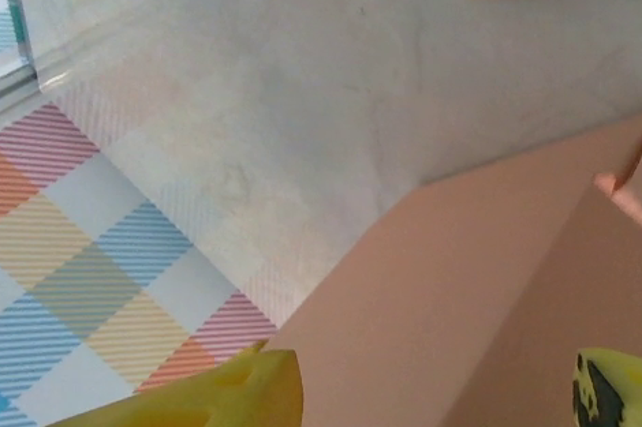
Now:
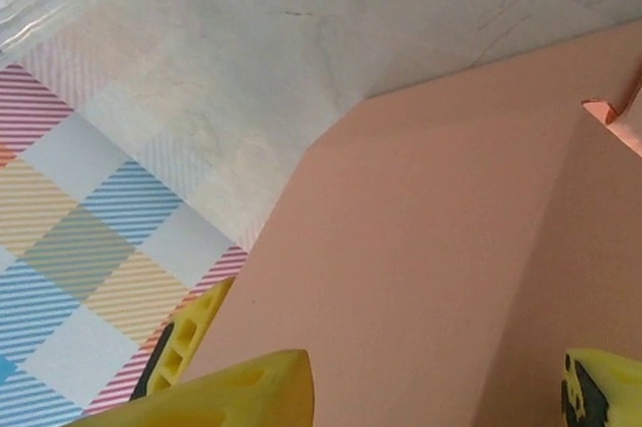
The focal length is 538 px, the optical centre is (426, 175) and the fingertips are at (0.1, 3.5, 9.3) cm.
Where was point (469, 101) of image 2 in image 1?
[512, 177]
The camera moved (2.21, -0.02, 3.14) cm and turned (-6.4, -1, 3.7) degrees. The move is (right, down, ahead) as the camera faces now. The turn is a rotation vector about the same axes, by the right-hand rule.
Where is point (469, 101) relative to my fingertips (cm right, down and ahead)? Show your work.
Match in image 1: (512, 177)
Lens distortion: small
With the camera's turn undone = (512, 177) rotated by (6.4, 1, -3.7) degrees = (520, 111)
Shift in x = 520 − 469 = 51 px
Pixels from centre = 520 − 426 = 94 px
Depth = (focal length × move right − pixels from centre × move ahead) / shift = (538 × 2.21 − 94 × 3.14) / 51 = (1188.98 − 295.16) / 51 = 893.82 / 51 = 17.5 cm
Right of the camera = (x − centre x) × depth / focal length = (469 − 426) × 17.5 / 538 = 1.4 cm
Down from the camera = (y − centre y) × depth / focal length = (101 − 175) × 17.5 / 538 = -2.4 cm
Offset = (right, down, depth) − fingertips = (1.4, -2.4, 17.5) − (0.1, 3.5, 9.3) = (1.3, -5.9, 8.2) cm
Is that point where the fingertips would close? no
